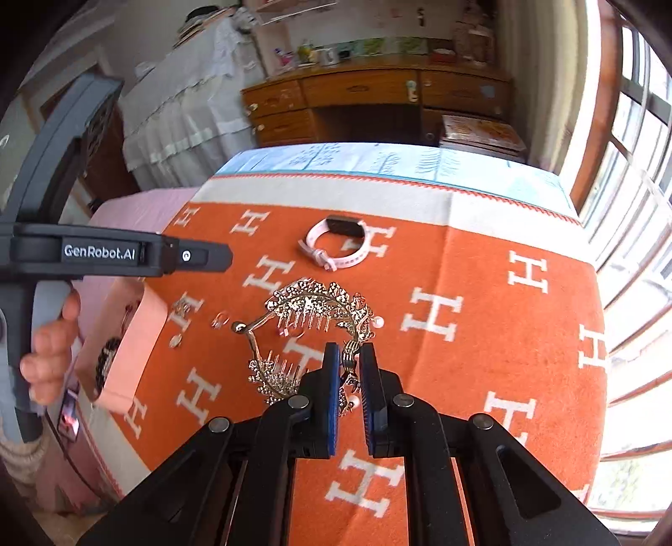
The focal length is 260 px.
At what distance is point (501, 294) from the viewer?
20.9cm

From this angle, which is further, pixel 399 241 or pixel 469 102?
pixel 469 102

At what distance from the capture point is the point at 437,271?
0.776 feet

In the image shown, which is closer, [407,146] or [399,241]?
[399,241]

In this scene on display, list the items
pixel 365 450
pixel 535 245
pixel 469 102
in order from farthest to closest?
1. pixel 469 102
2. pixel 535 245
3. pixel 365 450

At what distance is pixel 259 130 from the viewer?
1108 millimetres

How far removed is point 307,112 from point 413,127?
0.487 meters

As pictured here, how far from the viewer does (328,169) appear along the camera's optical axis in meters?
0.375

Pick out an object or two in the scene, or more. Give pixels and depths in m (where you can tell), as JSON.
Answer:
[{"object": "small round brooch", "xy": [176, 339], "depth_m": 0.245}, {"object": "pink box", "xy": [126, 349]}, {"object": "hair comb", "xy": [310, 311], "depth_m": 0.144}]

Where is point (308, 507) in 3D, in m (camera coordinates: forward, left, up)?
(0.142, 0.030, -0.166)

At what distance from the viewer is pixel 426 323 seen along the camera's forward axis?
210 mm

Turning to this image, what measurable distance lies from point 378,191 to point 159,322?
32.9cm

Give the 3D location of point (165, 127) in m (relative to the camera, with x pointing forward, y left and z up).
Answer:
(1.087, 1.163, 1.032)

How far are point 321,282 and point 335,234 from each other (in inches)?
2.54

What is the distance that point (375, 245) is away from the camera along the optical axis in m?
0.268

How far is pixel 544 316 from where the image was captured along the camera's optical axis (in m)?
0.187

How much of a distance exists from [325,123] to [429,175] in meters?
0.992

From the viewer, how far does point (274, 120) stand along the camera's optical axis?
103.3 centimetres
